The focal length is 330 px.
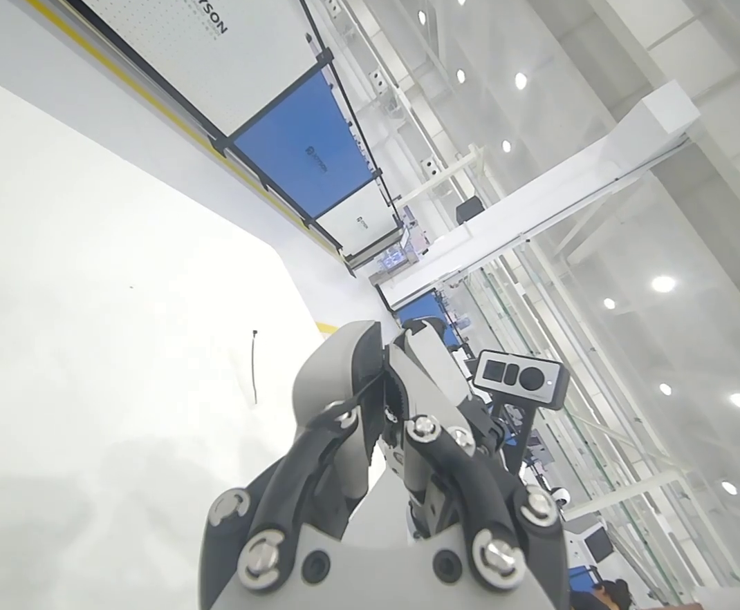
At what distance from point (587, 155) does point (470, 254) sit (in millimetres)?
1093

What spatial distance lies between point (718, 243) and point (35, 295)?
345.8 cm

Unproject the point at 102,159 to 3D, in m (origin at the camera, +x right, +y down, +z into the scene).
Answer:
(-0.322, -0.175, 0.406)

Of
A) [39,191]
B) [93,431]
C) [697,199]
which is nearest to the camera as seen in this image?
[93,431]

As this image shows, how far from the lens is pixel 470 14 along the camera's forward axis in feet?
11.926

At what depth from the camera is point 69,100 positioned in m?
1.248

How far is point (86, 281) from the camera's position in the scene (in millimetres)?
304

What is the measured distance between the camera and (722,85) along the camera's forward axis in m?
1.894

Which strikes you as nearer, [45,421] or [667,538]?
[45,421]

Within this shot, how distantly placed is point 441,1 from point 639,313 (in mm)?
4064

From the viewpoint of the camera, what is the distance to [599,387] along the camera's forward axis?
163.83 inches

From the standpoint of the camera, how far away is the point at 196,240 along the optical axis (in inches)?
19.84

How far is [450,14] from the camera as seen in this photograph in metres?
3.895

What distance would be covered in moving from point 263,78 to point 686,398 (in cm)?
464.8

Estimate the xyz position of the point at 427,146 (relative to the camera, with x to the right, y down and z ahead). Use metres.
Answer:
(0.839, -2.296, 4.946)

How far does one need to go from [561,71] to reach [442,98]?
234.7cm

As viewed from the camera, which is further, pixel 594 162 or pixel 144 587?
pixel 594 162

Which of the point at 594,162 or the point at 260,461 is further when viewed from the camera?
the point at 594,162

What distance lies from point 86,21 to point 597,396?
19.783ft

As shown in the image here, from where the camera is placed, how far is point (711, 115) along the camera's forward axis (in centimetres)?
189.6

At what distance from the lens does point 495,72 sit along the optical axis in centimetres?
368.2

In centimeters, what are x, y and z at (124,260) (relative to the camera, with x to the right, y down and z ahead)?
(-26.7, -4.8, 35.7)

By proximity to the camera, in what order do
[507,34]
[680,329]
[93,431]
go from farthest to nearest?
1. [507,34]
2. [680,329]
3. [93,431]
